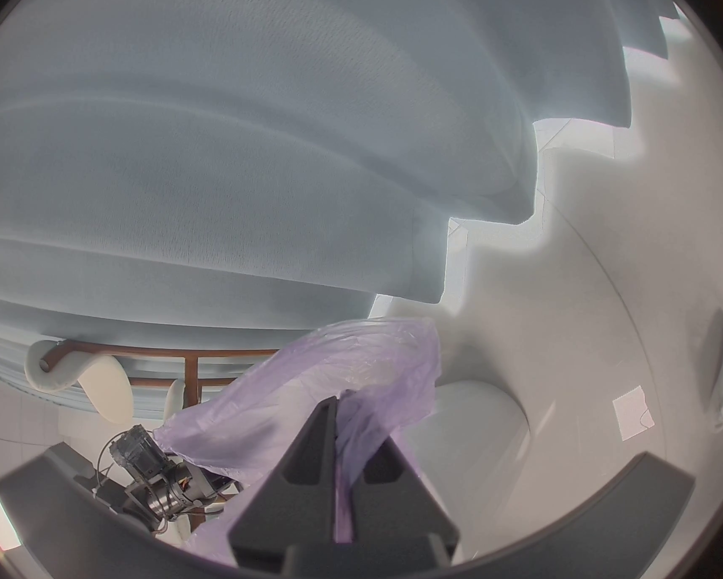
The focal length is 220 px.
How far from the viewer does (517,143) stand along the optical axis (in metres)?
0.16

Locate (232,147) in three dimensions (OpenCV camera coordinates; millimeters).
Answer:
(-103, -116, 139)

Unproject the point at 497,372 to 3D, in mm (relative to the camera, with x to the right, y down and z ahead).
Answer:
(198, 119, 276)

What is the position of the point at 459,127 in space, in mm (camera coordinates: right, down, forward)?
(71, -113, 125)

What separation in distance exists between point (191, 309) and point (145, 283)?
0.08 m

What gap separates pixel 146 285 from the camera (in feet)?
0.71

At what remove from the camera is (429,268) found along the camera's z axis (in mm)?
295

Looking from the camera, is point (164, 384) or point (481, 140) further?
point (164, 384)

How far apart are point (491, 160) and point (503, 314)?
0.21m

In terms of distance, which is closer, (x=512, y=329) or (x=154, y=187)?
(x=154, y=187)

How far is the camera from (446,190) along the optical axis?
229 mm

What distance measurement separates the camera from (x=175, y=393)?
32.9 centimetres

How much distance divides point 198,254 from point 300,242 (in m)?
0.09

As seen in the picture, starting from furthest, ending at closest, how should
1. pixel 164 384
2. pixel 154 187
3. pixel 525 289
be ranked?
pixel 164 384, pixel 525 289, pixel 154 187

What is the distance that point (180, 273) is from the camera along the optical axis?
0.24 meters

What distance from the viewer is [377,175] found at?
0.22m

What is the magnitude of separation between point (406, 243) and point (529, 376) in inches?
9.53

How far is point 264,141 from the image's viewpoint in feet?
0.50

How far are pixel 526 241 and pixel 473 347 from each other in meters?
0.17

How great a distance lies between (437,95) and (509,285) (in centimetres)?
26.6

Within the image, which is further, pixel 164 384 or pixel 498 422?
pixel 164 384

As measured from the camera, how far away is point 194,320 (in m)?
0.28

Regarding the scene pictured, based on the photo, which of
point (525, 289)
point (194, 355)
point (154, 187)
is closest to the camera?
point (154, 187)
